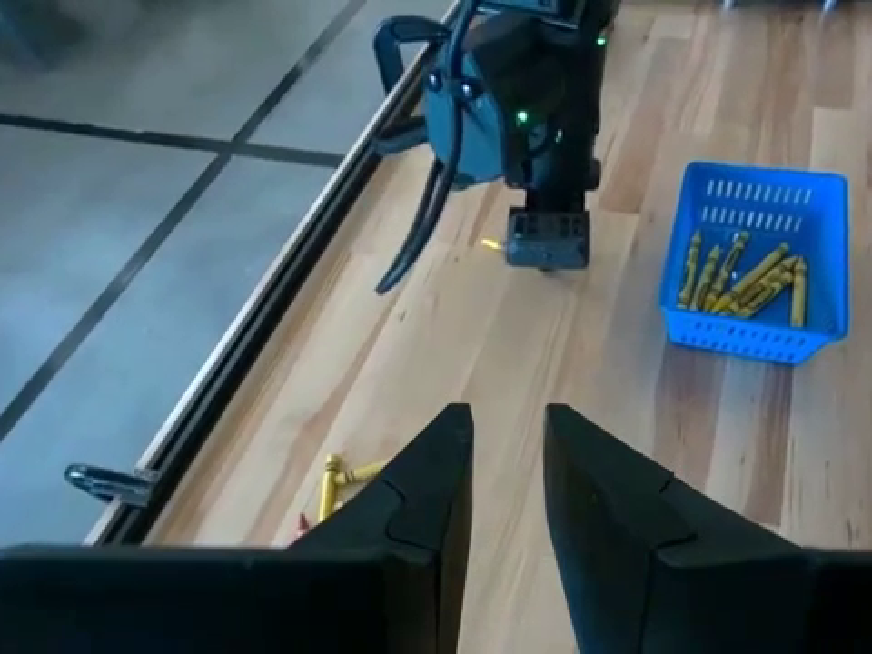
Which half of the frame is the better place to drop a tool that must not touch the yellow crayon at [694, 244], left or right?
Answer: Left.
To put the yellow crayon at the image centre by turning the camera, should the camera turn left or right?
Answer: Right.
